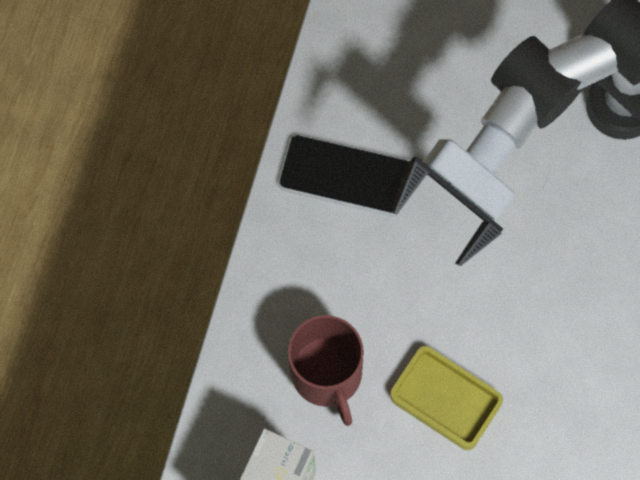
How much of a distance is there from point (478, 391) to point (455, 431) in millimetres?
56

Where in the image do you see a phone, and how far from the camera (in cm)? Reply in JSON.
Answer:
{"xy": [341, 174], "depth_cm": 186.1}

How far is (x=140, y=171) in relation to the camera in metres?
2.525

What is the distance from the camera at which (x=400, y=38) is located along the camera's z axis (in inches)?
75.78

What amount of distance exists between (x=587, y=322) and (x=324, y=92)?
0.436 meters

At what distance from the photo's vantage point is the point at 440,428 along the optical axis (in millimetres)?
1749

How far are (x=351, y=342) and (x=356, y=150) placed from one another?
0.832 feet

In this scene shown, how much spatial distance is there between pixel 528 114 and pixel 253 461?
1.548ft

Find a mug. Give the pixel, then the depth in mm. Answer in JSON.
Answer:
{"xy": [327, 362], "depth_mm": 1793}

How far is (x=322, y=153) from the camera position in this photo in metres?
1.870

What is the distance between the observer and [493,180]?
62.97 inches

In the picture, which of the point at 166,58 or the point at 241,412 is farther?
the point at 166,58

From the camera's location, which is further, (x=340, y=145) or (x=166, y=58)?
(x=166, y=58)

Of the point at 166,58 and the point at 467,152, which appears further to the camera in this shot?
the point at 166,58

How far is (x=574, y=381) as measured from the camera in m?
1.787

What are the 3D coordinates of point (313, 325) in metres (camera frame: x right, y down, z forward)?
(-0.007, 0.098, 1.733)

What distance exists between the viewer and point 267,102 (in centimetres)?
256.0

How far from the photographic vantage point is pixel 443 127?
6.191ft

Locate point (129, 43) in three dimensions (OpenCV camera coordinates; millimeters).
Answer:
(-328, -339, 2597)
